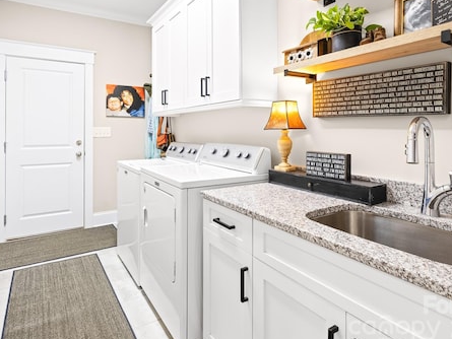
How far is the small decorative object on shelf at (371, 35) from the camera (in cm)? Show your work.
Edge pixels: (360, 42), (386, 35)
Actual span ≈ 12.0 cm
Span in pixels = sqrt((386 - 360)^2 + (42 - 35)^2) = 27 px
Focal length ≈ 310 px
Distance from the camera = focal length * actual span / span in pixels = 310 * 12.0 / 27 = 137.8 cm
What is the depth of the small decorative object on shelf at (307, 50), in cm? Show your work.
Edge pixels: (282, 53), (331, 39)
Actual span ≈ 26.7 cm
Span in pixels = sqrt((331 - 282)^2 + (53 - 39)^2) = 51 px
Distance from the camera = focal length * actual span / span in pixels = 310 * 26.7 / 51 = 162.3 cm
